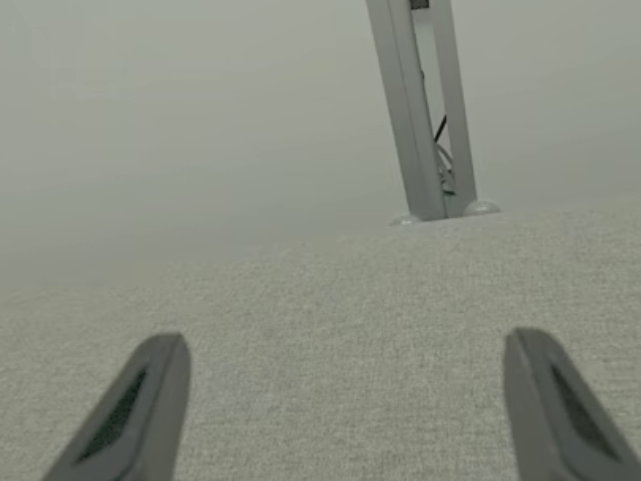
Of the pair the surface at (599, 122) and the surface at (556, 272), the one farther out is the surface at (599, 122).
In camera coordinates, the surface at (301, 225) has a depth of 0.791 m.
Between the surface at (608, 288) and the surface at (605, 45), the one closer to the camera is the surface at (608, 288).
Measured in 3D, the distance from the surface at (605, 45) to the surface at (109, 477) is 0.681 m.
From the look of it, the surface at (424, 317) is 0.346 m from the camera.
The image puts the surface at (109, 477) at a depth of 0.081 m.
